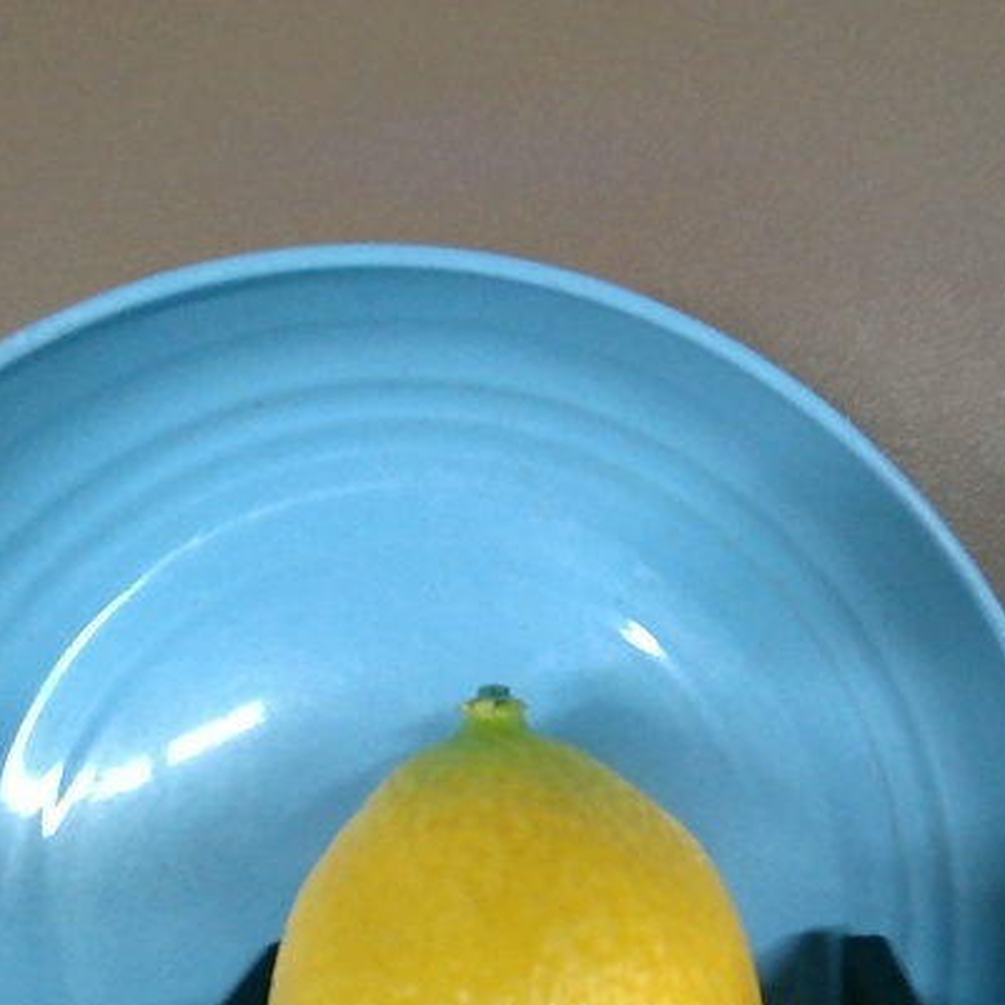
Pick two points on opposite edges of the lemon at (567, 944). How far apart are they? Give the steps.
True size ≈ 5.4 cm
Edge pixels: (281, 944), (745, 944)
Size in the image = 745 - 281 = 464 px
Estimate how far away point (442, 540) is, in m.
0.15
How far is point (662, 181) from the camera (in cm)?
15.4
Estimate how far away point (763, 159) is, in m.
0.15
